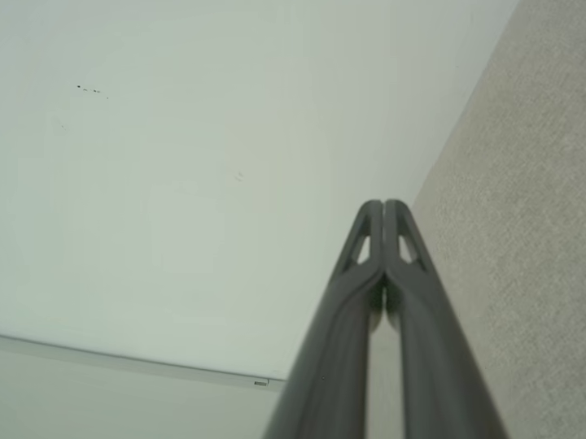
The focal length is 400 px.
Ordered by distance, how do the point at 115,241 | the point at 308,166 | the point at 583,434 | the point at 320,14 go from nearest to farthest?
the point at 583,434, the point at 320,14, the point at 308,166, the point at 115,241

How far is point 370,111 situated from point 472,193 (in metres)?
0.357

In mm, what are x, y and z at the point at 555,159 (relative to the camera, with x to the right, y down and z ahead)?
(149, -34, 200)

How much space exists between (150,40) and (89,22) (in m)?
0.086

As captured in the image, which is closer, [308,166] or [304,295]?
[308,166]

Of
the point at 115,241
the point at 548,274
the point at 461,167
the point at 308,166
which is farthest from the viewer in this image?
the point at 115,241

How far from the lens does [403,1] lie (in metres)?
0.510

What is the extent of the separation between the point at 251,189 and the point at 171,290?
35.3 cm

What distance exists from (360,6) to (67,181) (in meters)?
0.615

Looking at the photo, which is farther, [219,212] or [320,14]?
[219,212]

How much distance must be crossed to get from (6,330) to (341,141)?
96.3 cm

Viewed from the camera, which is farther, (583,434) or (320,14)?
(320,14)

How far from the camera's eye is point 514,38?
11.31 inches

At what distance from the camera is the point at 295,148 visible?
2.245 feet

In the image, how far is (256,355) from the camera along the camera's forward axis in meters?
1.083

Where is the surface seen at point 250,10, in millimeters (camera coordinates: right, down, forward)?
(-61, -296, 562)

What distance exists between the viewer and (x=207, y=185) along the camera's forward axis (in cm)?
76.6

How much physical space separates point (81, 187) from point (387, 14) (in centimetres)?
62.8

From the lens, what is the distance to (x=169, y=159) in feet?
2.447

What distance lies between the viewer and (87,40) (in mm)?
631

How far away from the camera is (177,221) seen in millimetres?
833

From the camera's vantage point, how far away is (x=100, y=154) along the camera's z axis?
29.90 inches

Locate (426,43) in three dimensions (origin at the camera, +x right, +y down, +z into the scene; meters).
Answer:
(0.191, -0.257, 0.536)
